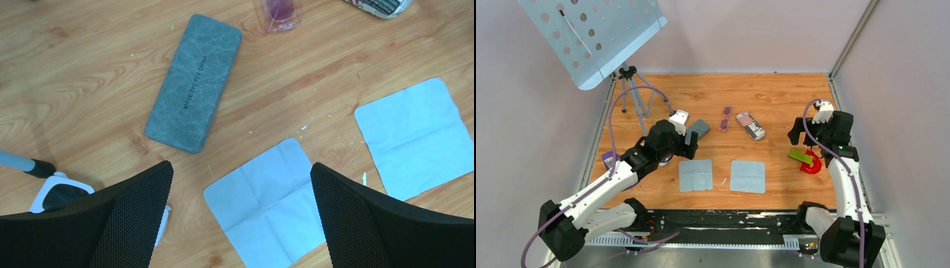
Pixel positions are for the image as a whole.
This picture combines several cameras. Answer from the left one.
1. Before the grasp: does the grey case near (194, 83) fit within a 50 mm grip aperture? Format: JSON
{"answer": false}
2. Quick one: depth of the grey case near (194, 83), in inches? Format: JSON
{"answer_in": 10.9}
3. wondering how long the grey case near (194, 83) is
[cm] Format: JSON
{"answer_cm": 15.9}
